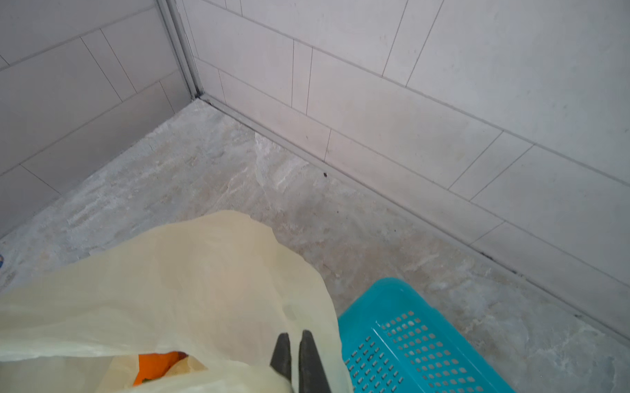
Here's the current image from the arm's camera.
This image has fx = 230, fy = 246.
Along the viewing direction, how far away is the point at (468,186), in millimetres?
394 mm

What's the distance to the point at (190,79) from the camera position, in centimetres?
59 cm

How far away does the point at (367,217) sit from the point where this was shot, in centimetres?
46 cm

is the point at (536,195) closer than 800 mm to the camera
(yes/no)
Yes

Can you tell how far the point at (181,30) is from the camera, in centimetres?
52 cm

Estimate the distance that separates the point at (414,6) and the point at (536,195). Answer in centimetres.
29 cm

